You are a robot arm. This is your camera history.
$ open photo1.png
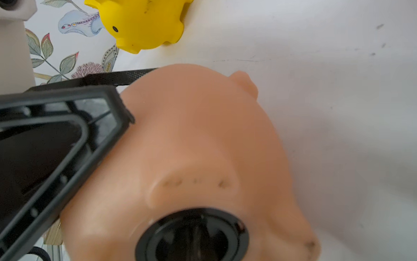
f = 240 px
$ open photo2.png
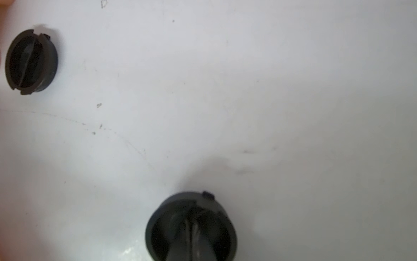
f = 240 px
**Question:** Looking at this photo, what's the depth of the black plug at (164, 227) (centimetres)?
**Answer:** Approximately 9.7 centimetres

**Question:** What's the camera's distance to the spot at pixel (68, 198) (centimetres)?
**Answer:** Approximately 12.5 centimetres

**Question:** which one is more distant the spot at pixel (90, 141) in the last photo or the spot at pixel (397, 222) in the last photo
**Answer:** The spot at pixel (90, 141) in the last photo

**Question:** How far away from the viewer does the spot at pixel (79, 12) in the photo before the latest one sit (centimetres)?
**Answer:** Approximately 50.8 centimetres

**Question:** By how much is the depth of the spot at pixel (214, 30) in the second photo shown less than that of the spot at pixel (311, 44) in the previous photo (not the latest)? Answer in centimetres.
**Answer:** 3.7 centimetres

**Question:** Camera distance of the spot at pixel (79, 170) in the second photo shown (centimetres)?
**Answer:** Approximately 12.3 centimetres

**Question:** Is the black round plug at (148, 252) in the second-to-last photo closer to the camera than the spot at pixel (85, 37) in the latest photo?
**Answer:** Yes

